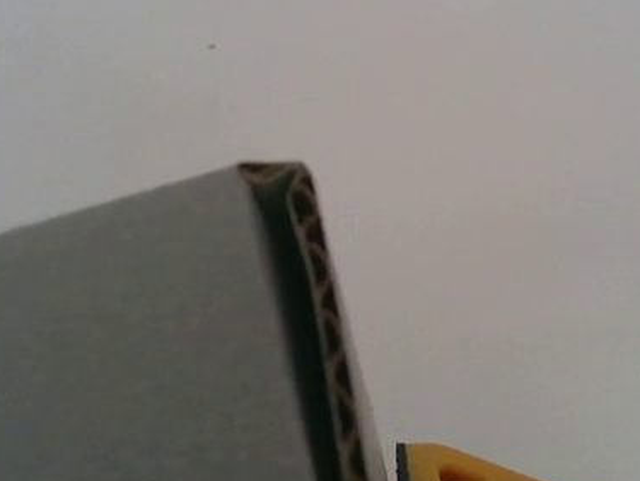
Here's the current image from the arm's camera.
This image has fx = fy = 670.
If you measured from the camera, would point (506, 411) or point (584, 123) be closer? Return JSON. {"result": "point (506, 411)"}
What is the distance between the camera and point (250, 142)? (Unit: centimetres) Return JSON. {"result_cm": 26.3}
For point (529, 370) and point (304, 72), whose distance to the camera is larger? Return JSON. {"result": "point (304, 72)"}
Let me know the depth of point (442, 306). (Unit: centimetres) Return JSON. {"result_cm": 24.2}
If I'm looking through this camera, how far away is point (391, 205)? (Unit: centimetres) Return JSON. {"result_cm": 25.5}
